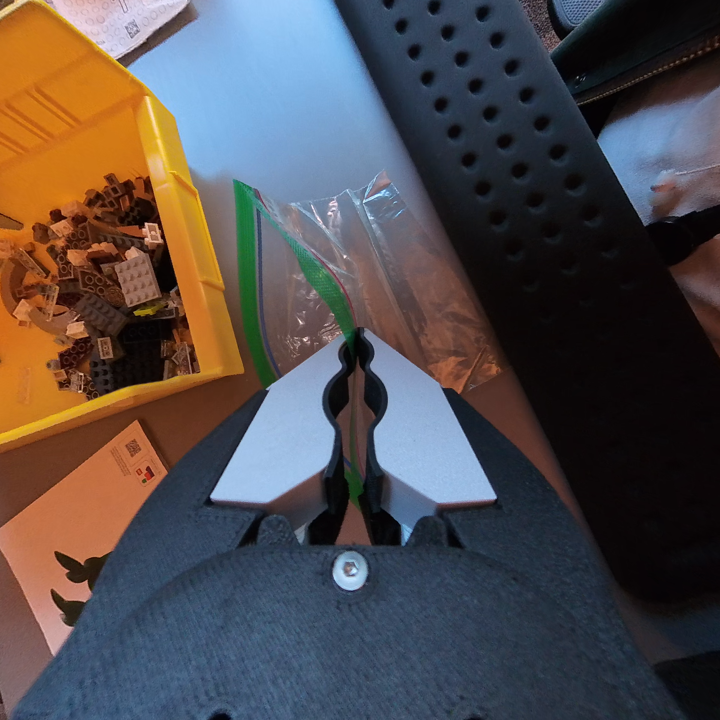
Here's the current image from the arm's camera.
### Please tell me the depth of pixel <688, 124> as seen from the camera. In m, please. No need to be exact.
0.18 m.

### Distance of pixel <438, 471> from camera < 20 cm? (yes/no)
Yes.

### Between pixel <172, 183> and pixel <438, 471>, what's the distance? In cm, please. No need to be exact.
23 cm.

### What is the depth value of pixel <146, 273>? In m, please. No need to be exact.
0.22 m.

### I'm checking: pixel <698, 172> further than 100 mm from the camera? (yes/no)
Yes.

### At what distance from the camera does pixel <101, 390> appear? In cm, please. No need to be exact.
24 cm.

